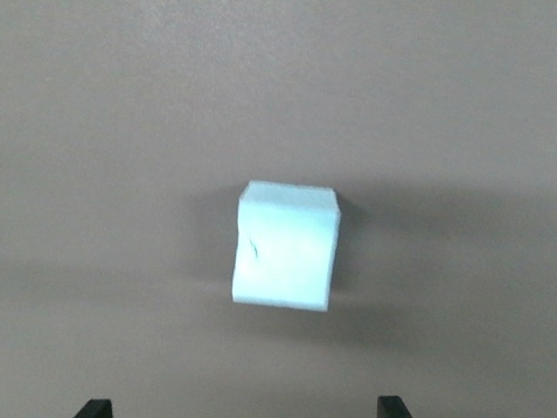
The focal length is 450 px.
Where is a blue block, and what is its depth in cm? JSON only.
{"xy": [289, 222], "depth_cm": 25.6}
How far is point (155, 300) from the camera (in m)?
0.344
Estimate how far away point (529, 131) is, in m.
0.288
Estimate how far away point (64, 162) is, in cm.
31.5
